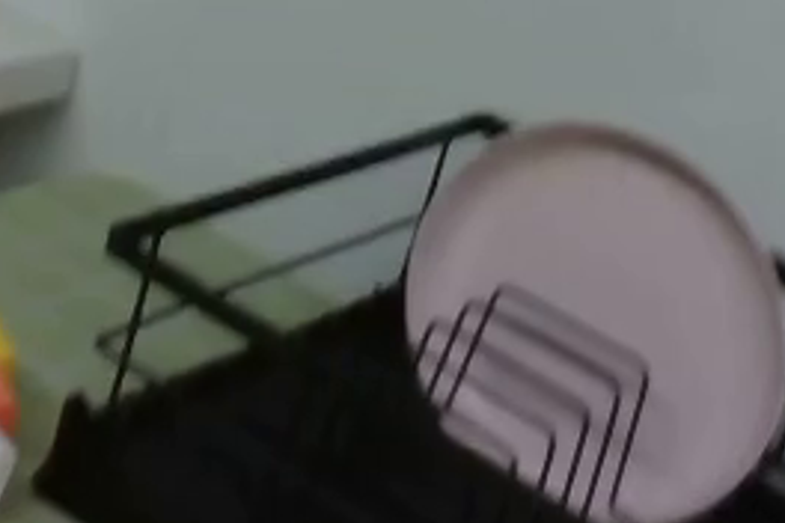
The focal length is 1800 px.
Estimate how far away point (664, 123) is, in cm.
89.8
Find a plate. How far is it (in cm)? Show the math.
Location: (593, 295)
Edges: (426, 212), (777, 425)
Span in pixels = sqrt((777 - 426)^2 + (425 - 212)^2) = 411 px
Physical span: about 18.8 cm
Distance = focal length * physical span / span in pixels = 1800 * 18.8 / 411 = 82.3 cm
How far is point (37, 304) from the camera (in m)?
0.83
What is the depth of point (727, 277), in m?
0.77
